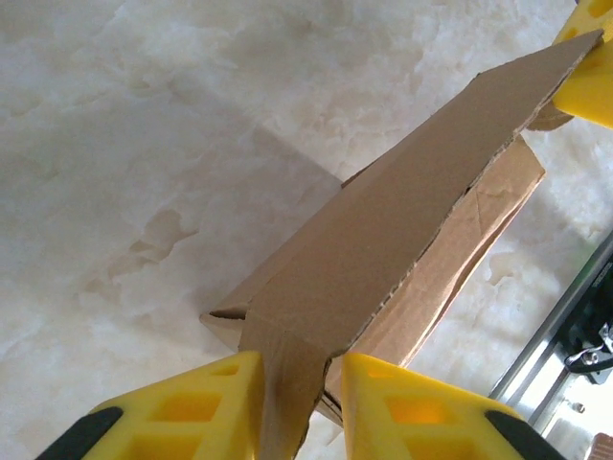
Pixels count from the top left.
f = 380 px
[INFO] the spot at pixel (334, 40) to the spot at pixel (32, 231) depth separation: 105 mm
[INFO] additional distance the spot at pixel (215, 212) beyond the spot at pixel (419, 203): 162 mm
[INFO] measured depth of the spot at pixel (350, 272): 102 mm
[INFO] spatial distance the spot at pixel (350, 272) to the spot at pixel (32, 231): 220 mm
